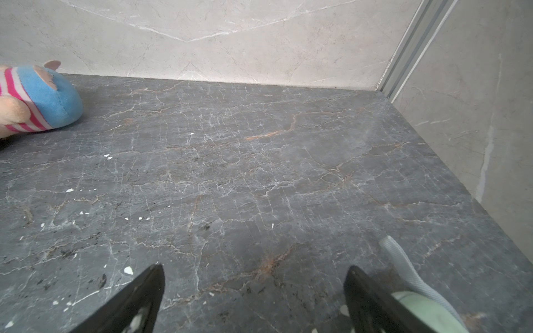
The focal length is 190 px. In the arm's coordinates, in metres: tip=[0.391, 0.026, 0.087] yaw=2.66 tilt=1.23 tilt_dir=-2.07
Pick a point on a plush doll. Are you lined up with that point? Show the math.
Plush doll: pixel (39, 98)
Where the gripper would land if lowered straight down: (247, 305)
Error right in the picture: about -0.259 m
Error up in the picture: about 0.189 m
Picture right, in the arm's axes = (cos(yaw), sin(yaw)) = (cos(2.66), sin(2.66)) = (-0.886, 0.463)
Picture up, in the arm's axes = (-sin(yaw), cos(yaw)) = (-0.463, -0.886)
Move = error right * picture right + error up * picture up = -0.259 * (-0.886, 0.463) + 0.189 * (-0.463, -0.886) = (0.142, -0.287) m
New position = tip + move = (0.391, 0.026) + (0.142, -0.287) = (0.533, -0.261) m
Distance to move = sqrt(0.142^2 + (-0.287)^2) = 0.320 m
Lined up (within 0.02 m)? 0.320 >= 0.02, so no
